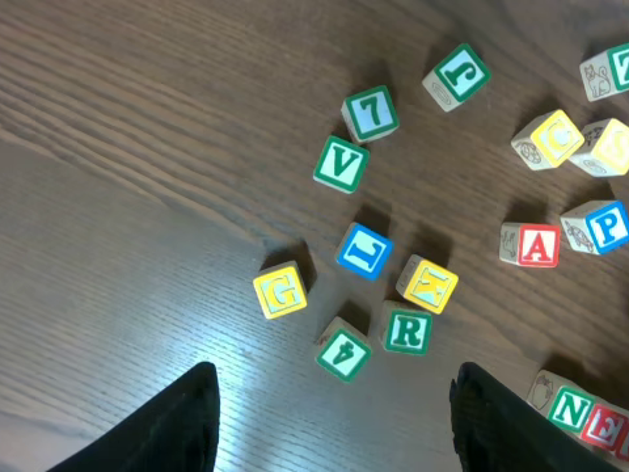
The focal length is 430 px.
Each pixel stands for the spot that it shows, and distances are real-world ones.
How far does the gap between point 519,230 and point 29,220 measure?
35.2 cm

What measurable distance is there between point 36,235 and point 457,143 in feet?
1.04

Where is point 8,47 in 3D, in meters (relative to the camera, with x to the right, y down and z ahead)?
(-0.216, -0.133, 0.306)

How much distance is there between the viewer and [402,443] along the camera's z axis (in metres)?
0.33

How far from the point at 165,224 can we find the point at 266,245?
7.5cm

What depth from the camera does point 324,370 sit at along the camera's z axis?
0.33 meters

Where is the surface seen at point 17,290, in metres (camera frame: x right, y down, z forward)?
(-0.218, 0.040, 0.319)

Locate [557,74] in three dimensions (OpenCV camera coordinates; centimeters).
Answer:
(18.4, -12.2, 31.2)

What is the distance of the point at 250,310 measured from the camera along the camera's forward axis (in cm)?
32.3

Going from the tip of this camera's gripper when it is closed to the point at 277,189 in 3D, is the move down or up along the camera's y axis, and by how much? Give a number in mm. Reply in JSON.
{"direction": "up", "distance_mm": 68}

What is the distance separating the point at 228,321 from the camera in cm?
32.3

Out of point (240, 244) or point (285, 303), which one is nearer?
point (285, 303)

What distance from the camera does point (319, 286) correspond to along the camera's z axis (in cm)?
32.2

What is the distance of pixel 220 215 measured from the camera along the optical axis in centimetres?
31.7

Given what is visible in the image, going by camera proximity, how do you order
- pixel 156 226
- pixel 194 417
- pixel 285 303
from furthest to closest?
1. pixel 156 226
2. pixel 285 303
3. pixel 194 417

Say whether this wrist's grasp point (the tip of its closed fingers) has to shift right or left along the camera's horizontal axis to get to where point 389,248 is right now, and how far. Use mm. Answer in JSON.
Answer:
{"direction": "right", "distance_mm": 49}

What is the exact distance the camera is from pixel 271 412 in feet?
1.08

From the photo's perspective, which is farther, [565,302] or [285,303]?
[565,302]

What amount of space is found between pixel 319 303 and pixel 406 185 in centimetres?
11.1

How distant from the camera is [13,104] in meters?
0.31

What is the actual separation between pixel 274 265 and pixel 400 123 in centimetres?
14.1

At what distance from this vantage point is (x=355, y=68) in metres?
0.31

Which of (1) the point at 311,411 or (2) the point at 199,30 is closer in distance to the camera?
(2) the point at 199,30

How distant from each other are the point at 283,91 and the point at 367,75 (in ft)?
0.20

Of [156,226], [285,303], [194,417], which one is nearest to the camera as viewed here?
[194,417]

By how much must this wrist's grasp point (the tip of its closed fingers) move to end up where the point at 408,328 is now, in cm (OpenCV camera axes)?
(6.2, 3.1, 19.9)

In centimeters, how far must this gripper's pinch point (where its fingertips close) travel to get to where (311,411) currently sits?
25.6
